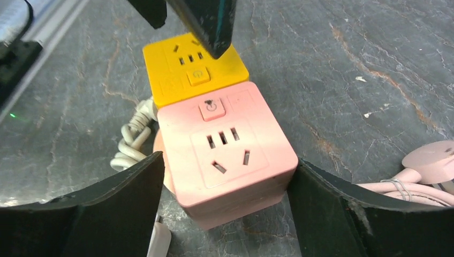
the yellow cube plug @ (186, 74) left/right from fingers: 2 cm to the left.
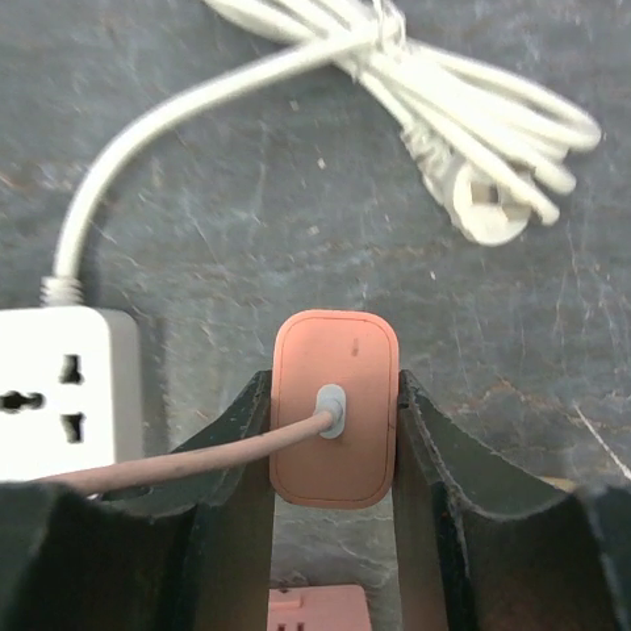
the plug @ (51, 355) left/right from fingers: 10 cm to the left.
